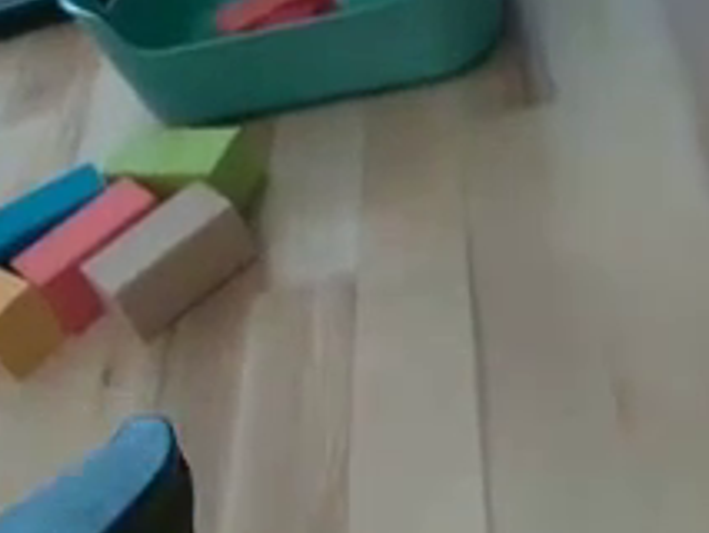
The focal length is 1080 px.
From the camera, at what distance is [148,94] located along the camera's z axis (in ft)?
1.720

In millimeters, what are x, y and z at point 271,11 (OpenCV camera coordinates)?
(-43, -131, 559)

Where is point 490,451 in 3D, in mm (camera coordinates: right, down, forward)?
(43, 59, 343)

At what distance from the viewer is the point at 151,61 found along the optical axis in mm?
503

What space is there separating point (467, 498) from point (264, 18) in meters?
0.315

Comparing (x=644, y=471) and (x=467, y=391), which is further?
(x=467, y=391)

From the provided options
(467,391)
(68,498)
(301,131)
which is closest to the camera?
(68,498)

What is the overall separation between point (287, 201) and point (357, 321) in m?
0.089

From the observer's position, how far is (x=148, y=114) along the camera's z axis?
571mm

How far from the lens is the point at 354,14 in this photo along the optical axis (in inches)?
18.66

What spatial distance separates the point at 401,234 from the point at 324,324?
0.172 feet

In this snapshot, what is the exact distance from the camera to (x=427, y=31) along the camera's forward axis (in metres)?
0.480

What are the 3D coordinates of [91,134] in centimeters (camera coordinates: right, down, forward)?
(-14.0, -7.0, 57.5)

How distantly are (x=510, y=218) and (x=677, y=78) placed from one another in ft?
0.330

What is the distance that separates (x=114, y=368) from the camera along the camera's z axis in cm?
43.1

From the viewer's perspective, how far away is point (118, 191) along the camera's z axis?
466 mm

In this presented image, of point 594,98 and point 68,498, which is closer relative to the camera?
point 68,498

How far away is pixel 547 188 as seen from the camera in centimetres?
42.8

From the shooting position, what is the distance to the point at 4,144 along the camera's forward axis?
0.594 meters

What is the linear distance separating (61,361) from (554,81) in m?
0.244

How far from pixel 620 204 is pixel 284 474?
0.162 metres

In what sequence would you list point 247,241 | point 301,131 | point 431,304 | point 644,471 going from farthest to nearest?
1. point 301,131
2. point 247,241
3. point 431,304
4. point 644,471

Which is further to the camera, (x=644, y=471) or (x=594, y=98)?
(x=594, y=98)
